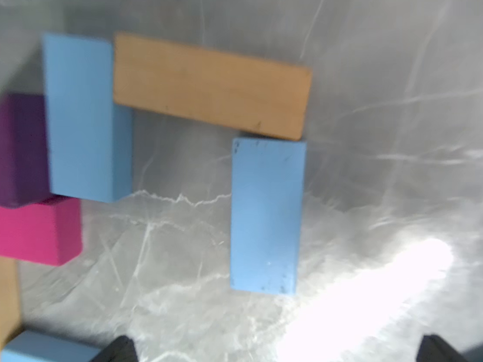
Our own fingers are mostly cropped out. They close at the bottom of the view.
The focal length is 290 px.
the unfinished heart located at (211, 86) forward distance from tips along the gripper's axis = 52 mm
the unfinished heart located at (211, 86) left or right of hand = Left
